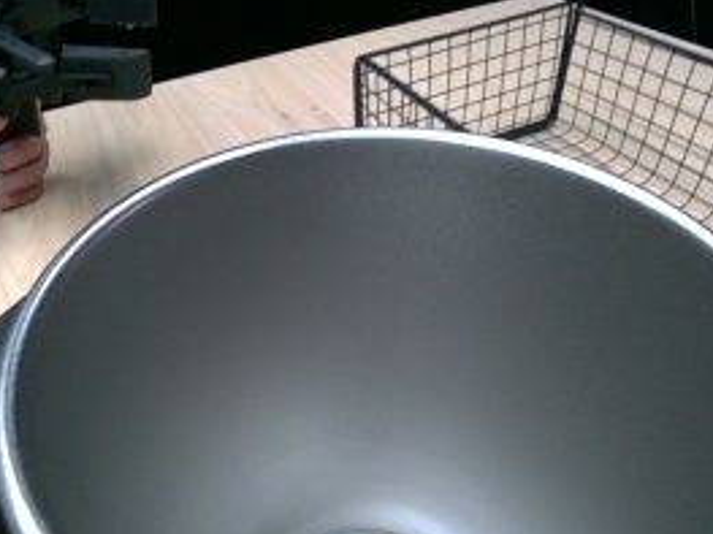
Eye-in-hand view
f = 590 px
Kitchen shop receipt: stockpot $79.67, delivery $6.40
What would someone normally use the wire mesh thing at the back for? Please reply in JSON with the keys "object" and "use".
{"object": "wire basket", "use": "storing or carrying items"}
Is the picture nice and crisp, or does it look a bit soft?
It looks a bit soft, with little fine detail.
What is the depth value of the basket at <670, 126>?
365 millimetres.
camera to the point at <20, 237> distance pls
326 millimetres.
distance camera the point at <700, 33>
1522 millimetres.
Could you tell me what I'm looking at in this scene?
A large, round grey vessel with a shiny rim fills most of the view, and we are looking into it. Behind it, a black wire basket sits on a light wooden surface. At the left edge, part of a hand can be seen by a dark device.
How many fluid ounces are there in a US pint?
16 fluid ounces
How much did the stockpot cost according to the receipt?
The stockpot cost $79.67.
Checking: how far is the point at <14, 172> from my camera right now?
330 millimetres.
